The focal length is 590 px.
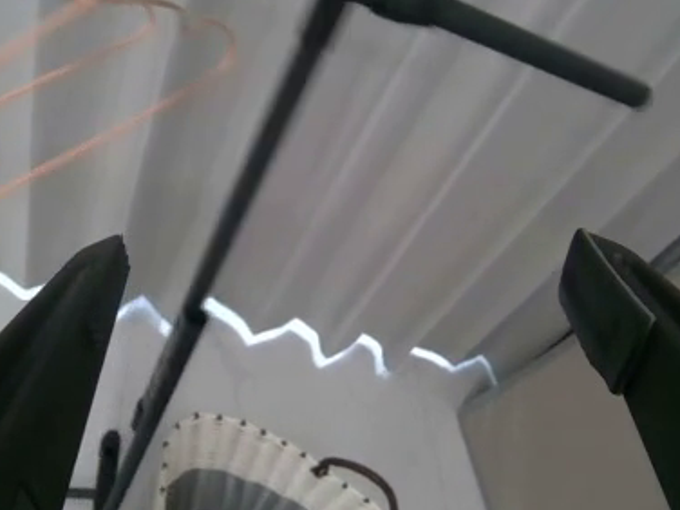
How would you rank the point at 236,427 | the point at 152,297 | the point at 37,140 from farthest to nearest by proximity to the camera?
the point at 152,297
the point at 37,140
the point at 236,427

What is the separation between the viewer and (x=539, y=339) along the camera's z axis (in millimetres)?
1637

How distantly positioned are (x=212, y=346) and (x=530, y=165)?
85.5 centimetres

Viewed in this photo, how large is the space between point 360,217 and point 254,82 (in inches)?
15.87

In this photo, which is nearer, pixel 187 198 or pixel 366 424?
pixel 187 198

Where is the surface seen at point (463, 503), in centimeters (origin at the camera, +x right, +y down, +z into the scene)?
(31.0, 63.3, 151.1)

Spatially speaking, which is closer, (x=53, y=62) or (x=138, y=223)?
(x=53, y=62)

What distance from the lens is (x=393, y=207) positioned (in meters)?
1.267

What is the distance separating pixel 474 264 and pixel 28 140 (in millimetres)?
997

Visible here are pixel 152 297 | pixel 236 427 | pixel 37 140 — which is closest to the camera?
pixel 236 427

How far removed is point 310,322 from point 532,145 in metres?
0.713

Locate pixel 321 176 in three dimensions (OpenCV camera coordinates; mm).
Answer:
(-43, -157, 1190)

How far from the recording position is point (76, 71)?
97.0 cm

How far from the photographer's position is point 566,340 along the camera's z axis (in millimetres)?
1475

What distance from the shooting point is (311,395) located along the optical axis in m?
1.518

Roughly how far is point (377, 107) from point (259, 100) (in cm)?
21.5

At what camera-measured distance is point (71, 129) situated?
105.1cm

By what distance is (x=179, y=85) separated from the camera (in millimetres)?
987

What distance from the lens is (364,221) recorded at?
1298 mm

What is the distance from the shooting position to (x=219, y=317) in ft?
4.951

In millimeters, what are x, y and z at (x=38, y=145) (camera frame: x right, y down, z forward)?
(-563, -204, 1060)

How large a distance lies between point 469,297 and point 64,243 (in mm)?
979

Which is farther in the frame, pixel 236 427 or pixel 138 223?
pixel 138 223
